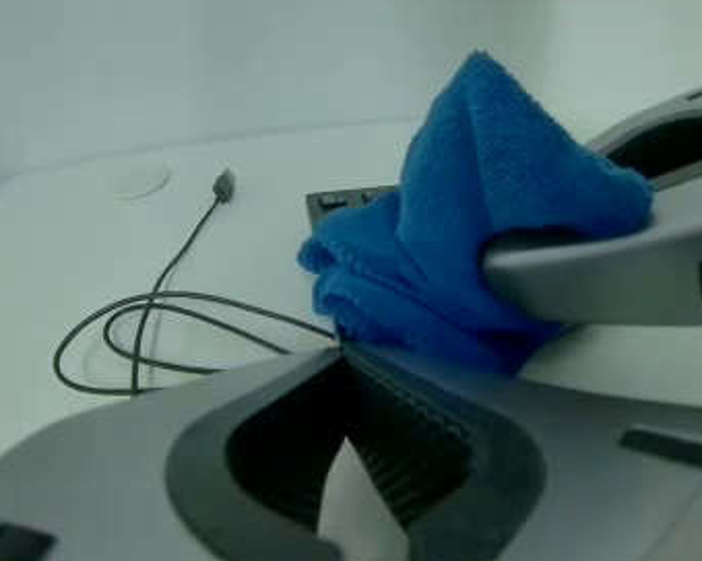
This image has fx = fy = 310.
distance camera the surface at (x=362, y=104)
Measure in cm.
33.5 centimetres
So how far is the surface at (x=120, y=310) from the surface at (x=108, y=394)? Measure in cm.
5.5 centimetres
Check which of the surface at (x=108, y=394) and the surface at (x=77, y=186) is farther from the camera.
the surface at (x=77, y=186)
